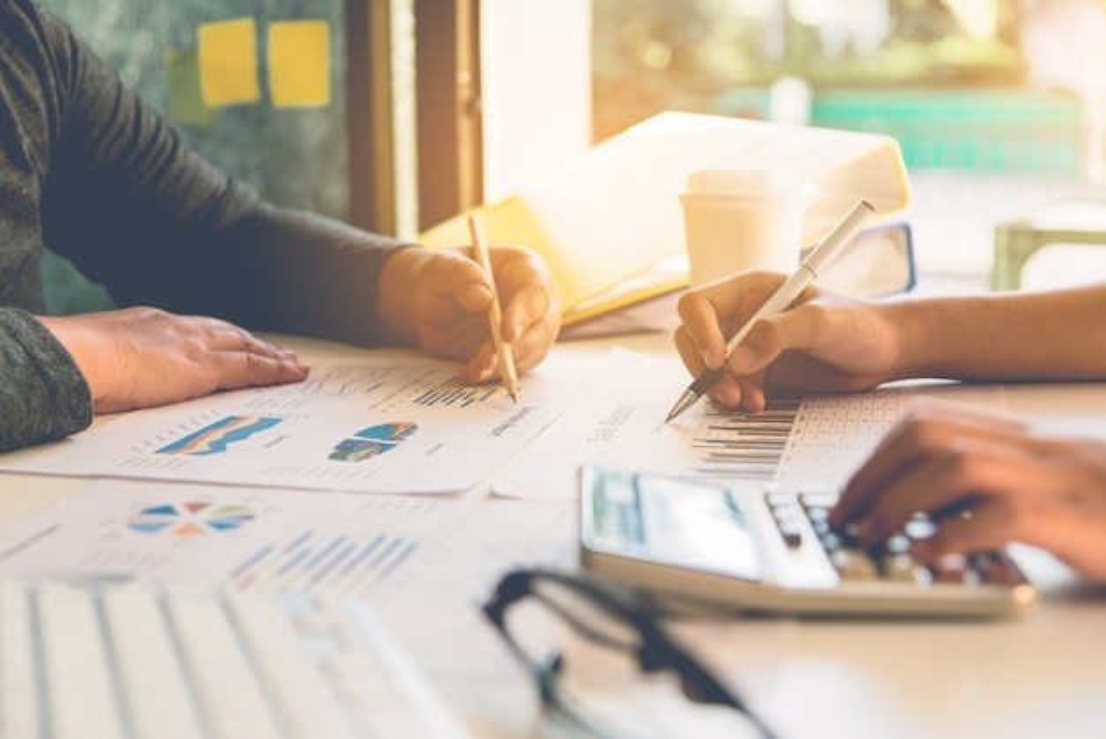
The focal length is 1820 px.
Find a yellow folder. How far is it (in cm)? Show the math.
Position in the image: (643, 190)
Edge pixels: (424, 243), (898, 147)
Apparent size = sqrt((898 - 424)**2 + (243 - 147)**2) = 484 px
Actual size ~ 34.2 cm
Depth = focal length * actual size / apparent size = 1820 * 34.2 / 484 = 128.6 cm
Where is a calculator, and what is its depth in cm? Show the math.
Position in the image: (774, 550)
Edge pixels: (580, 515), (1036, 600)
Apparent size = sqrt((1036 - 580)**2 + (600 - 515)**2) = 464 px
Actual size ~ 18.7 cm
Depth = focal length * actual size / apparent size = 1820 * 18.7 / 464 = 73.3 cm
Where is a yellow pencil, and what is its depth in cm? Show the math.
Position in the image: (493, 310)
Edge pixels: (474, 214), (516, 402)
Apparent size = sqrt((516 - 474)**2 + (402 - 214)**2) = 193 px
Actual size ~ 11.4 cm
Depth = focal length * actual size / apparent size = 1820 * 11.4 / 193 = 107.5 cm
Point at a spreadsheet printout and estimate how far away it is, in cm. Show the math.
Position in the image: (712, 430)
Edge pixels: (493, 479), (1002, 405)
Apparent size = sqrt((1002 - 493)**2 + (479 - 405)**2) = 514 px
Actual size ~ 26.7 cm
Depth = focal length * actual size / apparent size = 1820 * 26.7 / 514 = 94.5 cm
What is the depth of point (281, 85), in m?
1.502
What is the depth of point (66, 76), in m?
1.210
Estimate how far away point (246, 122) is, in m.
1.472
